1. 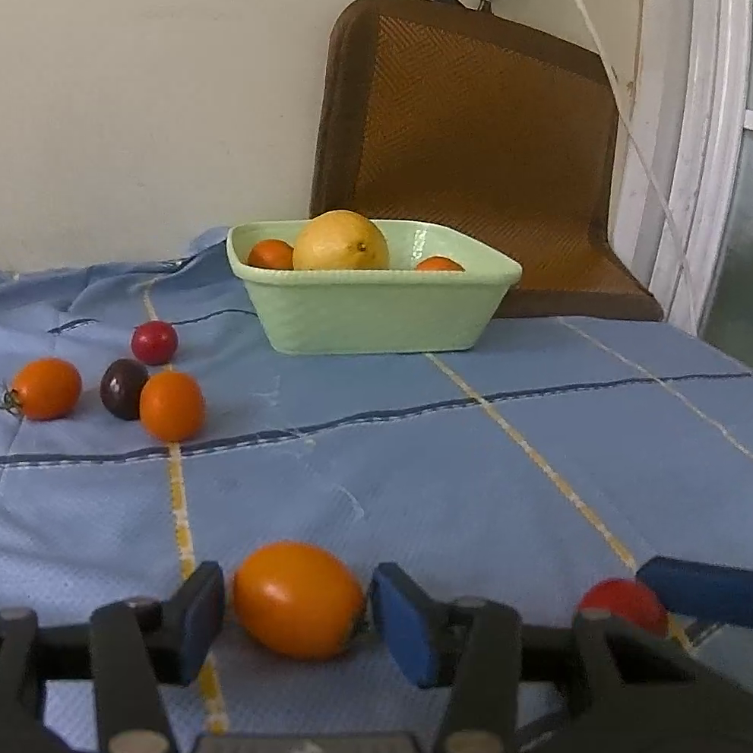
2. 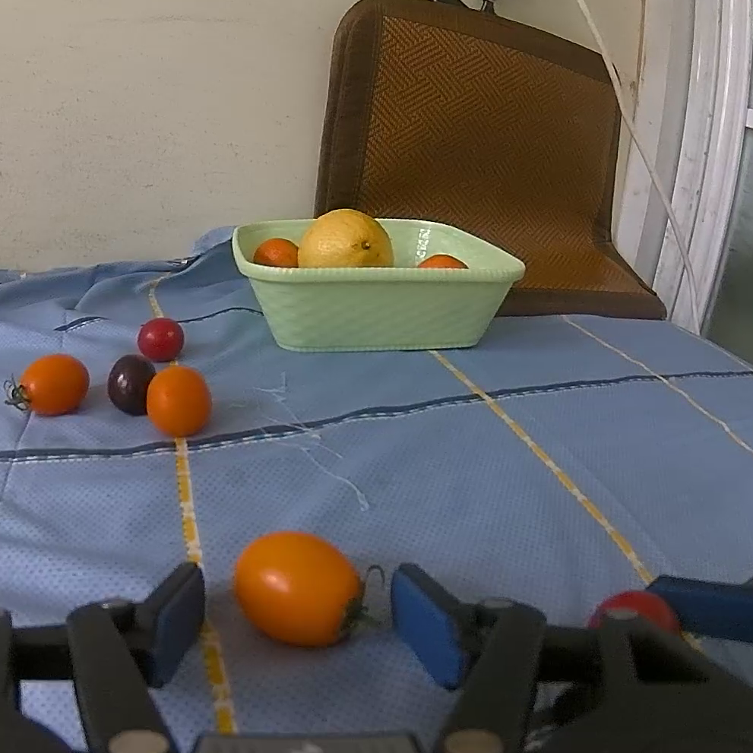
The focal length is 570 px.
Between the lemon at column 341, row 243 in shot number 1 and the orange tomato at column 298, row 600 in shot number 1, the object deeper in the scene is the lemon.
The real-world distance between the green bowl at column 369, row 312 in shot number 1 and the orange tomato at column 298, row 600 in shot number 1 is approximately 0.207 metres.
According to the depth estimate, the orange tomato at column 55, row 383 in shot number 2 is 0.238 metres from the camera.
